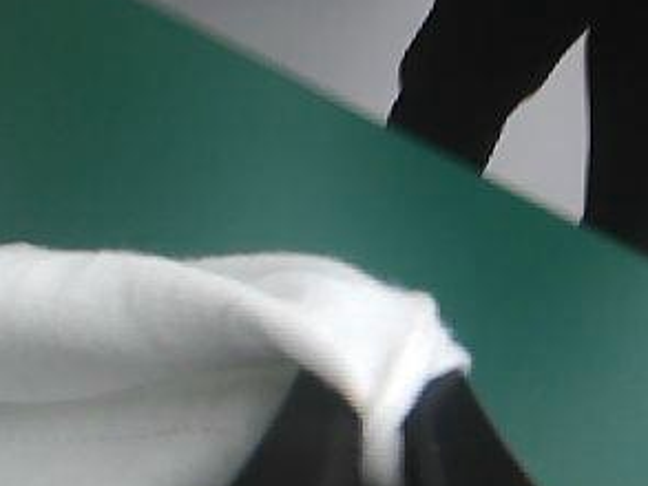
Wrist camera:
In this image, the depth of the point at [602, 104] is roughly 105cm.
Measured from the camera, the point at [56, 98] is 70cm away.
The depth of the point at [374, 259] is 69cm.
The range from the camera to the point at [447, 281] is 70cm.
